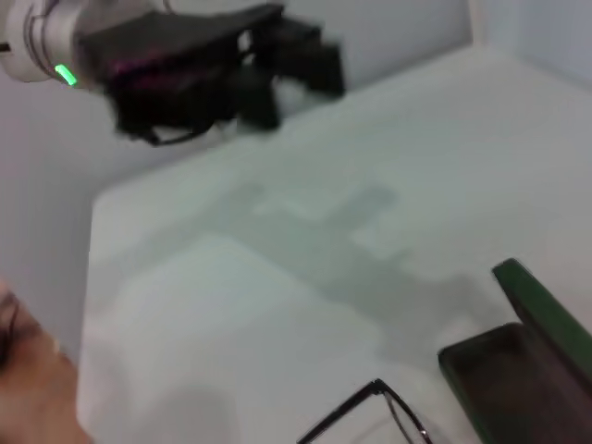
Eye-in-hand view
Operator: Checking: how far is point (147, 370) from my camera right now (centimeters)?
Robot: Around 50.1cm.
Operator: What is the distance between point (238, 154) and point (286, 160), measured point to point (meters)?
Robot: Around 0.092m.
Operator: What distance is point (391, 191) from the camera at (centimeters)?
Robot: Around 59.5cm.
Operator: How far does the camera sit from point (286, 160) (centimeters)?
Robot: Around 72.5cm.
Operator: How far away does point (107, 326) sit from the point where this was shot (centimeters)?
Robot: Around 56.4cm.
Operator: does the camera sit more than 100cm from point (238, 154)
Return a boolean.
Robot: False
